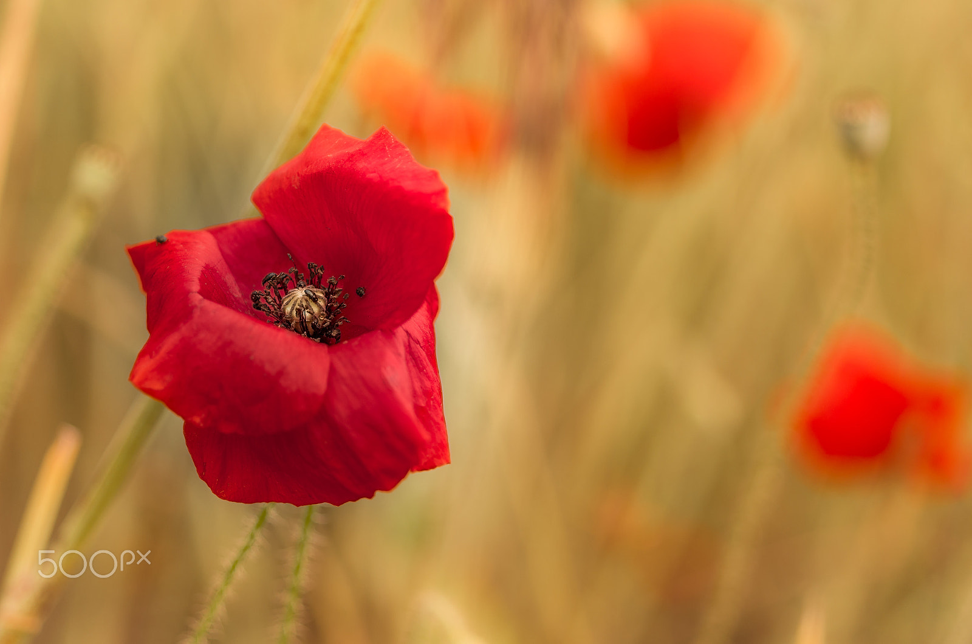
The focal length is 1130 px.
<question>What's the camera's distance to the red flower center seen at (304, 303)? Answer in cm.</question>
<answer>Roughly 19 cm.</answer>
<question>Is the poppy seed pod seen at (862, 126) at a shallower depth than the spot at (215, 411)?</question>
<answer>Nope.</answer>
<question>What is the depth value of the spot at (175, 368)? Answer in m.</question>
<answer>Its depth is about 0.16 m.</answer>
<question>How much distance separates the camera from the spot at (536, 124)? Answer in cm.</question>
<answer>About 31 cm.</answer>
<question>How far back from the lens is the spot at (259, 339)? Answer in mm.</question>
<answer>The spot at (259, 339) sits about 169 mm away.</answer>
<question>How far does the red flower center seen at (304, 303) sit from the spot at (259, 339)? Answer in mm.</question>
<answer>It comes to 27 mm.</answer>
